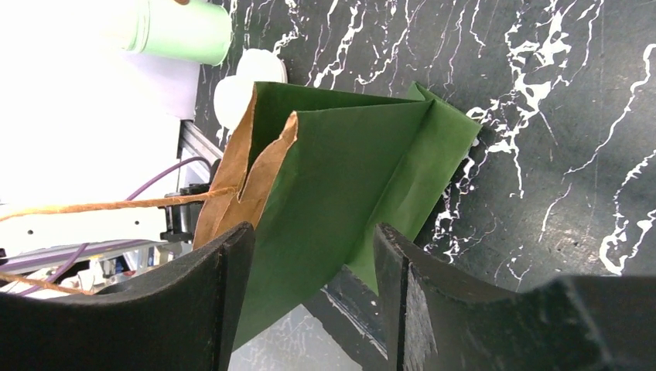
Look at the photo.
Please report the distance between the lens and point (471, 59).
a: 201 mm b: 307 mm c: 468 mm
b
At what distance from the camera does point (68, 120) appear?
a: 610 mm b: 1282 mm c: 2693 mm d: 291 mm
a
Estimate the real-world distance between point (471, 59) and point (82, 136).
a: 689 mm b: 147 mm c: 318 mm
a
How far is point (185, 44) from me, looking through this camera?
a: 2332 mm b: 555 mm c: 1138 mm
b
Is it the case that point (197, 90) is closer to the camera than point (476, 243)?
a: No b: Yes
a
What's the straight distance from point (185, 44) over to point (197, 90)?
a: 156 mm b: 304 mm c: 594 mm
a
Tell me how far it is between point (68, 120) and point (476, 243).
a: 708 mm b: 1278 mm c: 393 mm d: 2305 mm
a
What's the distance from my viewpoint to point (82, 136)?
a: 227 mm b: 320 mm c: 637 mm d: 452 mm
c
